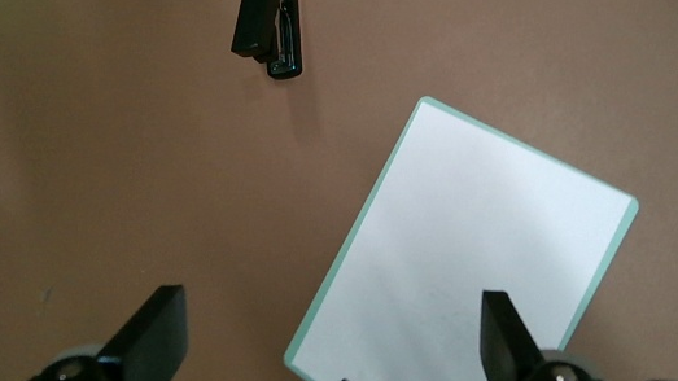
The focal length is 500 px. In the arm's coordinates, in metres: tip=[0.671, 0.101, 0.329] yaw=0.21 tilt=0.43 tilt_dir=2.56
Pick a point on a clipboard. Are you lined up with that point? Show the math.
Clipboard: at (469, 213)
Spot straight below the gripper: (465, 241)
Offset right in the picture: about 0.006 m
Offset up in the picture: about 0.026 m
Picture right, in the arm's axes = (cos(yaw), sin(yaw)) = (cos(0.21), sin(0.21)) = (0.978, 0.208)
Picture up, in the arm's axes = (-sin(yaw), cos(yaw)) = (-0.208, 0.978)
Move = offset right * picture right + offset up * picture up = 0.006 * (0.978, 0.208) + 0.026 * (-0.208, 0.978) = (0.000, 0.027) m
Goal = tip + move = (0.671, 0.101) + (0.000, 0.027) = (0.671, 0.128) m
Distance to move = sqrt(0.000^2 + 0.027^2) = 0.027 m
Lined up (within 0.02 m)? 0.027 >= 0.02, so no
